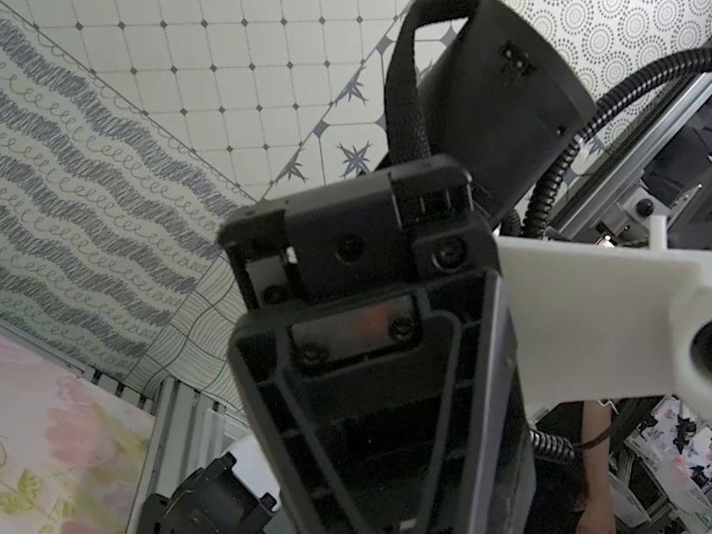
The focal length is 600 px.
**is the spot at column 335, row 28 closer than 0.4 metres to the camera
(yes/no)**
no

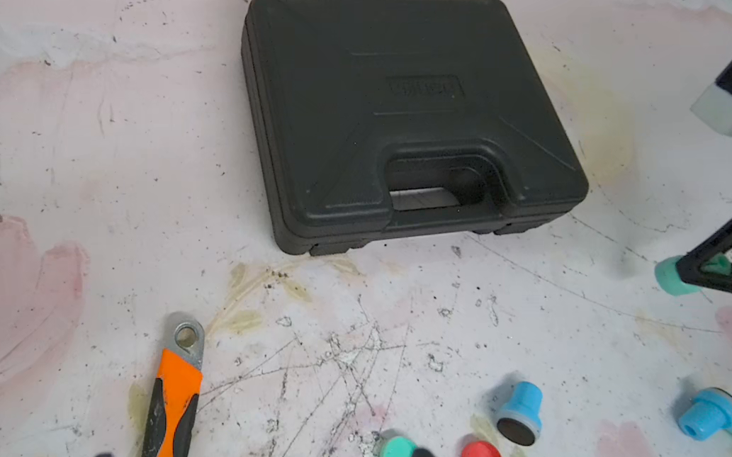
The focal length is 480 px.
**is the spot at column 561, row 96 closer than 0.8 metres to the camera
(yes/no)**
yes

